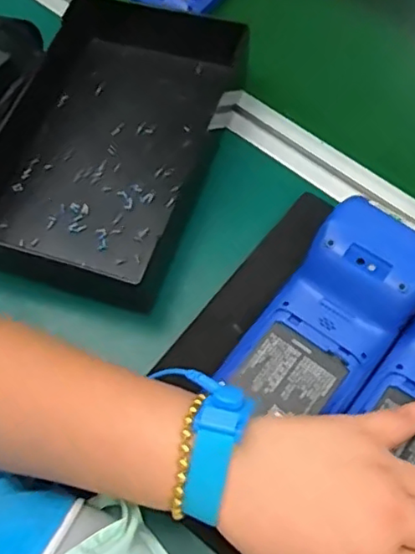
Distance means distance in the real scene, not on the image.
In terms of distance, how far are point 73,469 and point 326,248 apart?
0.210 meters

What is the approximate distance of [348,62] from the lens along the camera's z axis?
0.762 metres

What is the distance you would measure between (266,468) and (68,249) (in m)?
0.247

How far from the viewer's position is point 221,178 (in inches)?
19.31

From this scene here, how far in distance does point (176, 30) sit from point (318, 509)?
1.406 ft

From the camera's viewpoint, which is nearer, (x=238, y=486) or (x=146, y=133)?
(x=238, y=486)

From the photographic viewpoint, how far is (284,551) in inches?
11.76

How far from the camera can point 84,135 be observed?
51.4 cm

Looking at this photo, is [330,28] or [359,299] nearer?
[359,299]

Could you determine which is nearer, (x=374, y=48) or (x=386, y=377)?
(x=386, y=377)

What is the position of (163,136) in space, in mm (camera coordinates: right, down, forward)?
(-38, -121, 514)

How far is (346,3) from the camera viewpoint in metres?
0.719

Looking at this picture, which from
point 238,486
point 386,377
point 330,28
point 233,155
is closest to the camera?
point 238,486

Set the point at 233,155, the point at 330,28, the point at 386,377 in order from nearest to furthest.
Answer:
the point at 386,377 < the point at 233,155 < the point at 330,28

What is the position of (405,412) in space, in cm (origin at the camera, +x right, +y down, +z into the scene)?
(11.3, 7.7, 34.6)

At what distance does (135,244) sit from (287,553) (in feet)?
0.833

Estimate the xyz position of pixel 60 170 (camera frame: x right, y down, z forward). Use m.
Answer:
(-0.124, -0.090, 0.502)

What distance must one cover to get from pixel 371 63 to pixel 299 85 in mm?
95

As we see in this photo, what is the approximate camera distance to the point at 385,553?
0.293 metres

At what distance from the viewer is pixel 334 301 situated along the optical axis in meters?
0.406

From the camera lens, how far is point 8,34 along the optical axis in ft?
1.750

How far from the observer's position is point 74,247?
0.469 metres

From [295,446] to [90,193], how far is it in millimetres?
280
